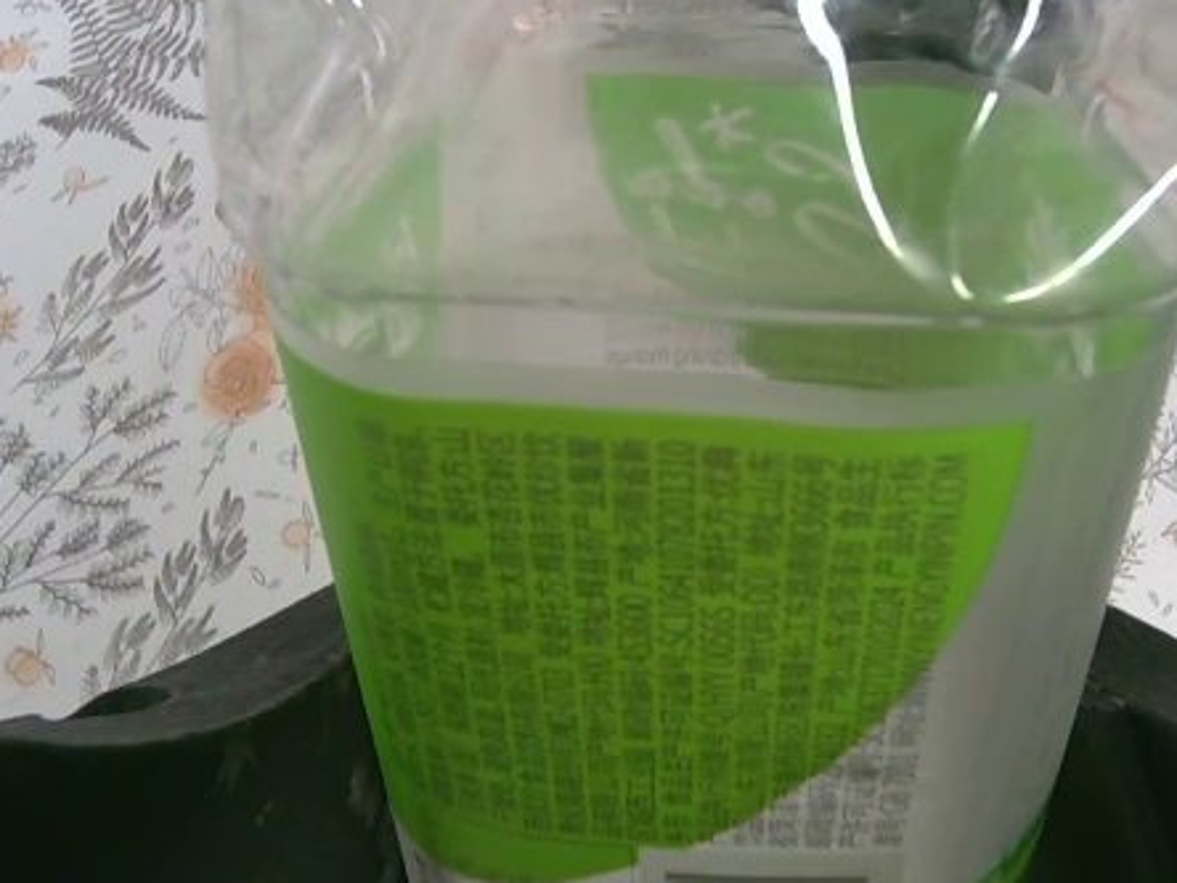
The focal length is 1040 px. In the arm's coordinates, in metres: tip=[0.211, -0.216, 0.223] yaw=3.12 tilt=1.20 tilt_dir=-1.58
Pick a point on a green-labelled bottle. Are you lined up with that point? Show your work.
Green-labelled bottle: at (714, 534)
Going straight down, the gripper lands at: (711, 506)
Offset right in the picture ~ 0.003 m
Offset up in the picture ~ -0.019 m
Picture right, in the arm's axes = (cos(yaw), sin(yaw)) = (cos(3.12), sin(3.12)) = (-1.000, 0.022)
Picture up, in the arm's axes = (-sin(yaw), cos(yaw)) = (-0.022, -1.000)
Move = offset right * picture right + offset up * picture up = 0.003 * (-1.000, 0.022) + (-0.019) * (-0.022, -1.000) = (-0.003, 0.019) m
Target = tip + move = (0.211, -0.216) + (-0.003, 0.019) = (0.208, -0.197) m
Length of the move = sqrt((-0.003)**2 + 0.019**2) = 0.019 m
Lined up (within 0.02 m)? 0.019 < 0.02, so yes
